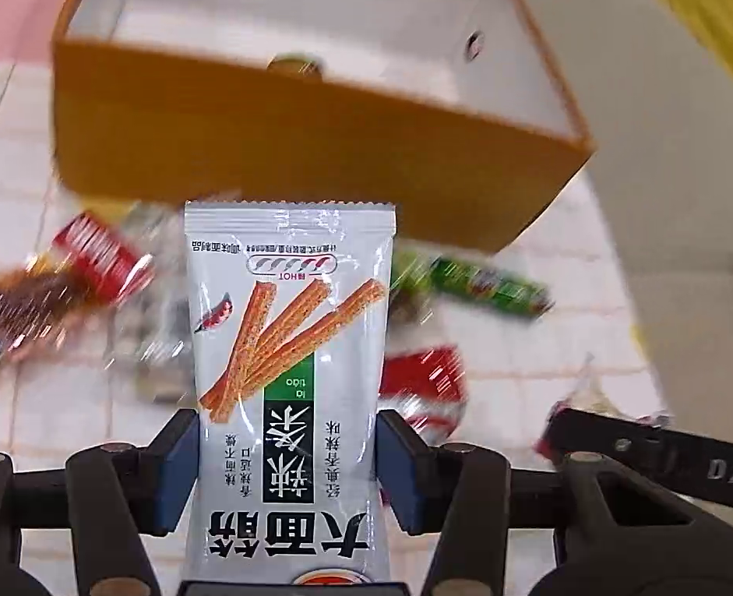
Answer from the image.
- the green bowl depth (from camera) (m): green bowl not found
- white spicy-strip packet visible: yes
- viewer distance to the surface at (289, 319) (m): 0.151
- orange box in view: yes
- farther from lens, the surface at (509, 417) or the brown-and-red snack packet: surface at (509, 417)
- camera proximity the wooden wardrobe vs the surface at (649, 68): no wooden wardrobe in this image
